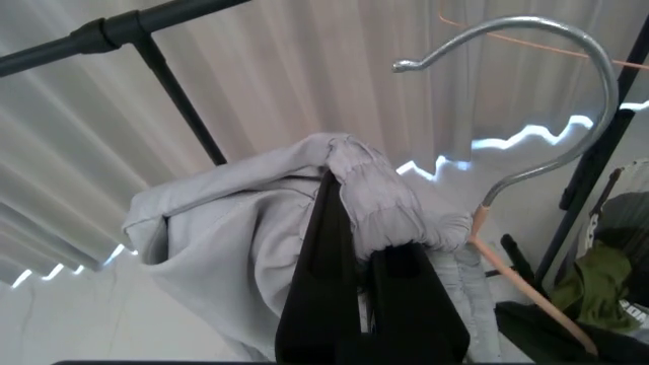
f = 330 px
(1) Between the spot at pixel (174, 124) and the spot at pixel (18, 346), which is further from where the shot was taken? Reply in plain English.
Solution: It's the spot at pixel (18, 346).
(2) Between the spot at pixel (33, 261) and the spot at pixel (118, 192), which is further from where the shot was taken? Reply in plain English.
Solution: It's the spot at pixel (33, 261).
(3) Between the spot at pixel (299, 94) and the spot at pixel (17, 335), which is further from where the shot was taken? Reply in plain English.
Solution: It's the spot at pixel (17, 335).
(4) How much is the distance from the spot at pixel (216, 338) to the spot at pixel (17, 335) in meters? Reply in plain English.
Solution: Best guess: 1.06 m.
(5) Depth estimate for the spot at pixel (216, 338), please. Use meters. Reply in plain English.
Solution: 1.30 m or so.
